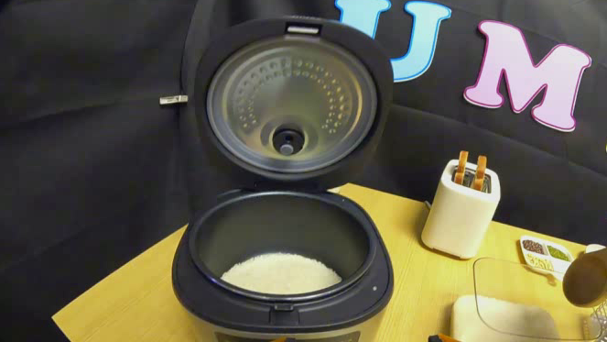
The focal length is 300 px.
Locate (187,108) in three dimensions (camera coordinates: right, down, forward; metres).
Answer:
(-0.422, -0.258, 0.974)

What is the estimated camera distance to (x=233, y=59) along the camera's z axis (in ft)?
1.02

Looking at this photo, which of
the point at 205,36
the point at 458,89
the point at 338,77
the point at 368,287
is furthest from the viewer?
the point at 205,36

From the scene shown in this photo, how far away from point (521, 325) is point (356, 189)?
1.944 ft

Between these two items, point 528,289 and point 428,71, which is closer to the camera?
point 528,289

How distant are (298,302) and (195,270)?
0.11 m

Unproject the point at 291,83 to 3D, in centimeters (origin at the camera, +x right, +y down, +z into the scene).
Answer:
(-1.8, -12.0, 34.4)

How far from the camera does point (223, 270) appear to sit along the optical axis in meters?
0.37

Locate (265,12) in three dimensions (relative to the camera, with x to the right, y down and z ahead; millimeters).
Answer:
(-153, -598, 840)

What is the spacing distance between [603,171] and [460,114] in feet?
1.76

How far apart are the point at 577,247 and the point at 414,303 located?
0.62 metres

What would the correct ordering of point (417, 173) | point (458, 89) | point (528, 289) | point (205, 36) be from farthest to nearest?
point (205, 36) > point (417, 173) > point (458, 89) > point (528, 289)

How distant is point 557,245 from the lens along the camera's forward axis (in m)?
0.53

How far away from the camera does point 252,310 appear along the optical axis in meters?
0.22

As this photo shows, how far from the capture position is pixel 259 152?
1.336 feet

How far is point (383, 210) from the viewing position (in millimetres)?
715

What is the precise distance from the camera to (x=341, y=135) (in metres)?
0.39

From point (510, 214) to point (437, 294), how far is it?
1.634ft

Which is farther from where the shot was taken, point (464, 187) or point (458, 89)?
point (458, 89)

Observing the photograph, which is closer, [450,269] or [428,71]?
[450,269]

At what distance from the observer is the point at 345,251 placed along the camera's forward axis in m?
0.38

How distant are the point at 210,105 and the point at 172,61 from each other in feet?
2.35

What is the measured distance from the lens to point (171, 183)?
3.324 feet
